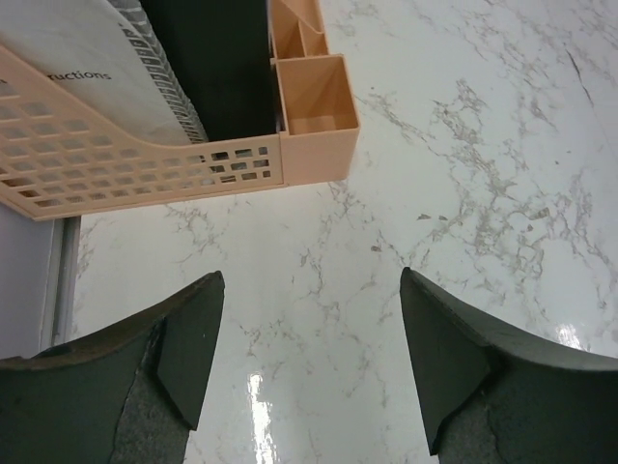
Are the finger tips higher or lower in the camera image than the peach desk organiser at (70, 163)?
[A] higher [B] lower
B
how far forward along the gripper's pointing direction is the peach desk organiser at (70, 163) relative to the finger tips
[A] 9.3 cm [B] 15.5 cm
B
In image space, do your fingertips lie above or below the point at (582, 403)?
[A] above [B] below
A
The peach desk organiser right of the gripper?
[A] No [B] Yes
A
